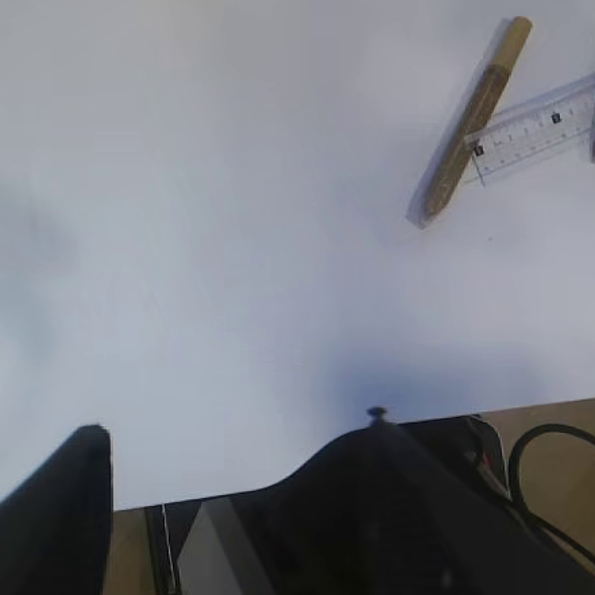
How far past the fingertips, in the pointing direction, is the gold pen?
28.9 cm or so.
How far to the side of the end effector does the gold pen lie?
Best guess: 14.6 cm right.
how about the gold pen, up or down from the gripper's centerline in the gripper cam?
Up.
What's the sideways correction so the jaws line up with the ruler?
About 16.9 cm right, I think.
